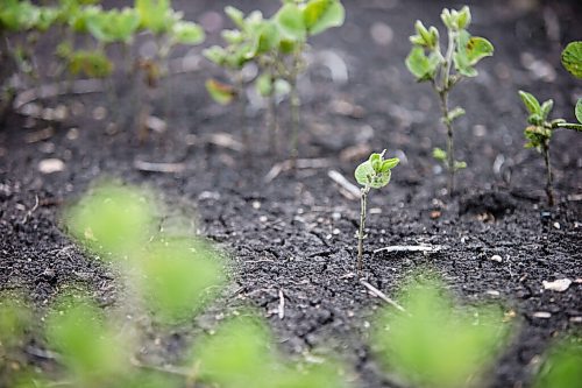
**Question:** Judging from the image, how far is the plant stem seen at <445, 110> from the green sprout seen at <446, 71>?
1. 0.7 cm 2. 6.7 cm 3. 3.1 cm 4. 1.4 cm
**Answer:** 3

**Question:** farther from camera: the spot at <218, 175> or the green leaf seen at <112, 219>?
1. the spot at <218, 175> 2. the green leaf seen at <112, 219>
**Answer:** 1

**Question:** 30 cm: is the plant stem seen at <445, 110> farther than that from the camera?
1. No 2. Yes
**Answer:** 2

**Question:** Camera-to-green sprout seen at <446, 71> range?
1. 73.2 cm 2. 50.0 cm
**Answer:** 1

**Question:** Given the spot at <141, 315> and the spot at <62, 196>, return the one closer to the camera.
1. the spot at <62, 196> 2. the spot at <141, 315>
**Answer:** 2

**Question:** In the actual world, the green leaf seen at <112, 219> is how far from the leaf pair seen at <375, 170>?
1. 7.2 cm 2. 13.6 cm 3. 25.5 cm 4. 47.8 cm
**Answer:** 3

